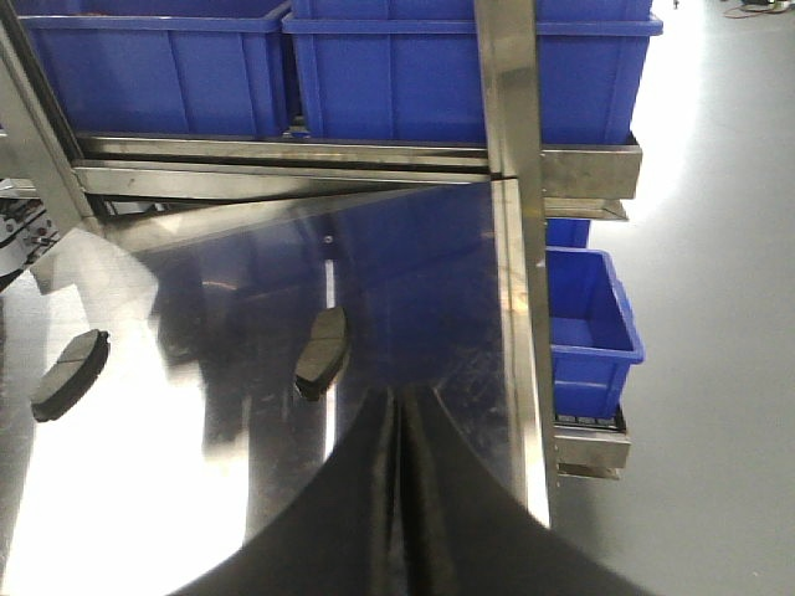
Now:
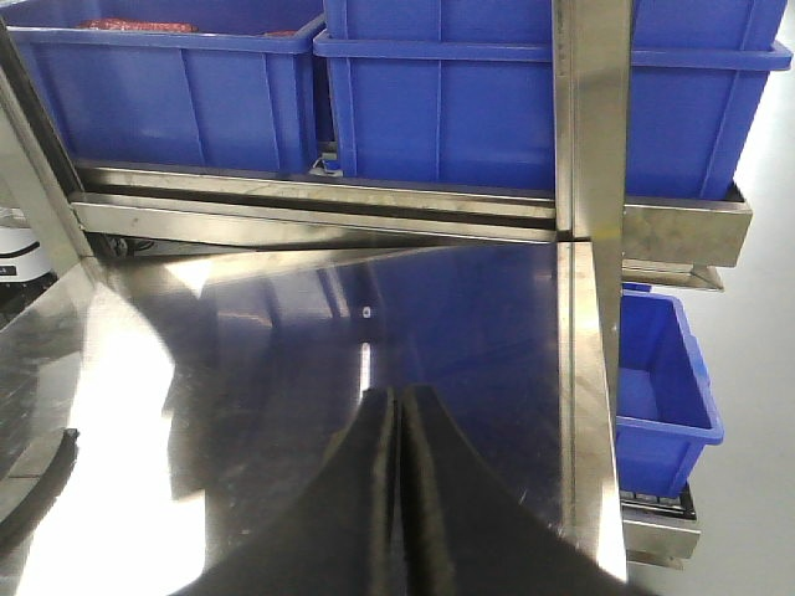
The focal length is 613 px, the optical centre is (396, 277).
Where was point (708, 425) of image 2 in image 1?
[631, 348]
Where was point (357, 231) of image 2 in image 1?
[325, 181]
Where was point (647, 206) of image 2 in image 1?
[561, 151]
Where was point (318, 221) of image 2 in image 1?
[292, 175]
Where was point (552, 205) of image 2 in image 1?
[485, 154]
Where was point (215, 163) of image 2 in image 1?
[199, 131]
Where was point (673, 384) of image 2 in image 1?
[605, 324]
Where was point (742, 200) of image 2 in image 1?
[636, 143]
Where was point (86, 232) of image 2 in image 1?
[87, 194]
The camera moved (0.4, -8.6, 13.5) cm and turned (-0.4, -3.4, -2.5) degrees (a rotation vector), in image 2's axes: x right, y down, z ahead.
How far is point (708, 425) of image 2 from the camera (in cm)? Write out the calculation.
In image 1: (631, 348)
Lens distortion: small
With the camera's turn undone = (631, 348) rotated by (0.4, 3.4, 2.5) degrees = (670, 357)
Disparity in y = 357 - 425 = -68 px
Pixels from centre = 357 - 277 = 80 px
Depth = (focal length · move down - pixels from centre · move ahead) / disparity = (613 · (-8.6) - 80 · 13.5) / (-68) = (-5271.8 - 1080) / (-68) = -6351.8 / (-68) = 93.4 cm
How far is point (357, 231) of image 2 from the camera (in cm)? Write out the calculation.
In image 1: (325, 181)
Lens distortion: small
With the camera's turn undone = (325, 181) rotated by (0.4, 3.4, 2.5) degrees = (366, 175)
Disparity in y = 175 - 231 = -56 px
Pixels from centre = 175 - 277 = -102 px
Depth = (focal length · move down - pixels from centre · move ahead) / disparity = (613 · (-8.6) - (-102) · 13.5) / (-56) = (-5271.8 - (-1377)) / (-56) = -3894.8 / (-56) = 69.5 cm
